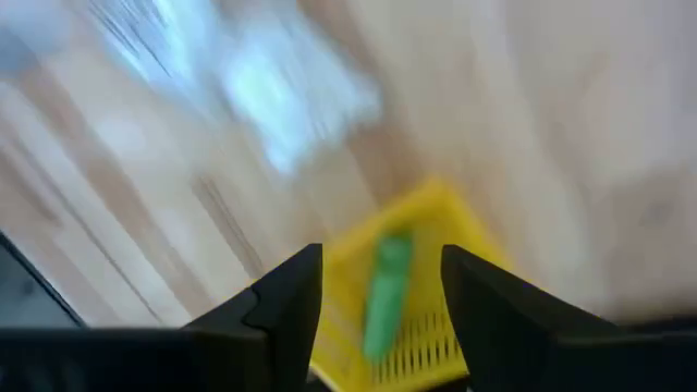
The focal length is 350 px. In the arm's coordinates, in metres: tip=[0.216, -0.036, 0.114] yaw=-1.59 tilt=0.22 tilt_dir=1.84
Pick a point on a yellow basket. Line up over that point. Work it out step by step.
Yellow basket: pixel (422, 364)
Spot straight below the gripper: (408, 144)
Gap right in the picture ≈ 0.022 m
Gap up in the picture ≈ -0.146 m
Picture right, in the arm's axes = (cos(yaw), sin(yaw)) = (cos(-1.59), sin(-1.59)) = (-0.019, -1.000)
Picture up, in the arm's axes = (-sin(yaw), cos(yaw)) = (1.000, -0.019)
Move = gap right × picture right + gap up × picture up = 0.022 × (-0.019, -1.000) + (-0.146) × (1.000, -0.019) = (-0.146, -0.019) m
Goal = tip + move = (0.216, -0.036) + (-0.146, -0.019) = (0.070, -0.055) m
Distance to move = √((-0.146)² + (-0.019)²) = 0.147 m
Lined up before moving (within 0.02 m)? 0.147 ≥ 0.02, so no
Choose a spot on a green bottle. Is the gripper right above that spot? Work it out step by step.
Green bottle: pixel (395, 246)
Spot straight below the gripper: (408, 144)
Gap right in the picture ≈ -0.003 m
Gap up in the picture ≈ -0.066 m
Picture right, in the arm's axes = (cos(yaw), sin(yaw)) = (cos(-1.59), sin(-1.59)) = (-0.019, -1.000)
Picture up, in the arm's axes = (-sin(yaw), cos(yaw)) = (1.000, -0.019)
Move = gap right × picture right + gap up × picture up = -0.003 × (-0.019, -1.000) + (-0.066) × (1.000, -0.019) = (-0.066, 0.004) m
Goal = tip + move = (0.216, -0.036) + (-0.066, 0.004) = (0.150, -0.032) m
Distance to move = √((-0.066)² + 0.004²) = 0.066 m
Lined up (within 0.02 m)? 0.066 ≥ 0.02, so no
